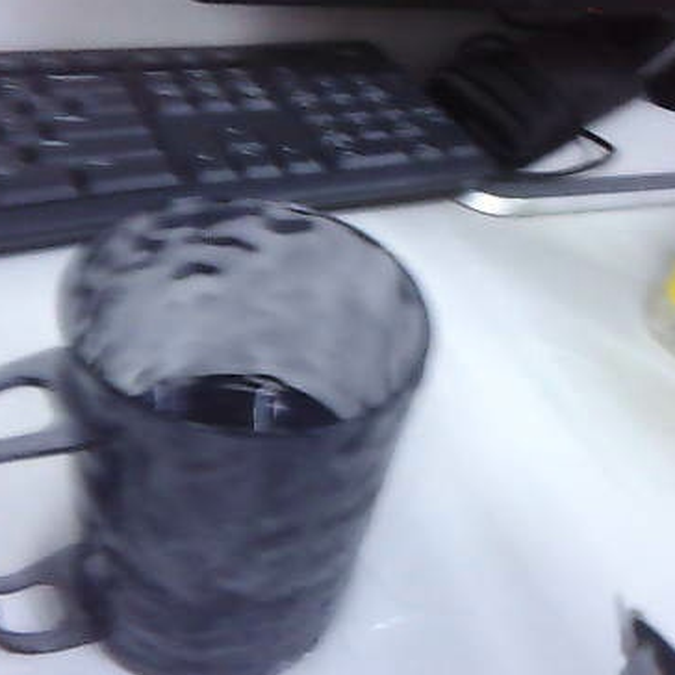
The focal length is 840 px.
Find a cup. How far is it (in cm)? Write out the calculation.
Pixel: (230, 382)
Opposite edges: (73, 646), (233, 201)
Size in pixels = sqrt((233 - 73)**2 + (646 - 201)**2) = 473 px
Physical size ~ 11.6 cm
Depth = focal length * physical size / size in pixels = 840 * 11.6 / 473 = 20.6 cm
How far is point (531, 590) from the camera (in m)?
0.248
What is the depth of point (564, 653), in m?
0.234
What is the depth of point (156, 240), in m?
0.195
